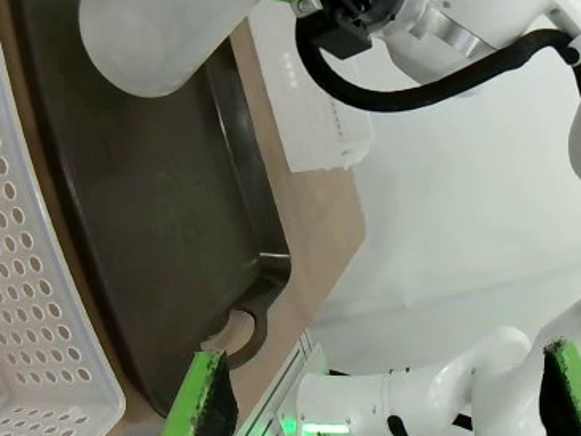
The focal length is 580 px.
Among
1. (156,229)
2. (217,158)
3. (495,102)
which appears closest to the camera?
(156,229)

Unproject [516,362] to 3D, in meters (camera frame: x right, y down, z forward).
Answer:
(0.348, 0.231, 0.838)

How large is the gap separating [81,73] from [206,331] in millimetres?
233

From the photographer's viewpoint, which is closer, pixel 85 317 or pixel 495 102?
pixel 85 317

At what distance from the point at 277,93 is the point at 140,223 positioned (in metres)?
0.340

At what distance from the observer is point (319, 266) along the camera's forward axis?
0.778 meters

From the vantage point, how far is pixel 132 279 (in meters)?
0.408

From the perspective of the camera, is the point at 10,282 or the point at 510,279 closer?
the point at 10,282

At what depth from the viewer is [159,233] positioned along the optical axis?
45.3 centimetres

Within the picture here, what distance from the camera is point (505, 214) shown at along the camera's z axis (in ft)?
5.708

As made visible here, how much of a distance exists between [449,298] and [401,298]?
0.163m

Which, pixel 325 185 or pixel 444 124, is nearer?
pixel 325 185

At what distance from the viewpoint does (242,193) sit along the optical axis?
0.600 meters

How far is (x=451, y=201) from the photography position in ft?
5.782

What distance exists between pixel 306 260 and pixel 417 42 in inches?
13.33

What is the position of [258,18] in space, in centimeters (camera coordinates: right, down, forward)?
(-4.3, -24.5, 68.3)

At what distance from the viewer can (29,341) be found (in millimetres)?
272

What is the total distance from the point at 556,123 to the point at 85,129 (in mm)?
1549

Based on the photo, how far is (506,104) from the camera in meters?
1.610

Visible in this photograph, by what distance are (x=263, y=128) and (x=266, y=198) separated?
0.385 feet

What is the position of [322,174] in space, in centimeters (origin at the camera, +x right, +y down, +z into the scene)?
(4.8, -6.6, 87.1)

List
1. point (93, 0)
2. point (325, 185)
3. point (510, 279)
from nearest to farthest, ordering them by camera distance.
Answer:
point (93, 0) → point (325, 185) → point (510, 279)

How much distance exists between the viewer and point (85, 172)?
380 millimetres
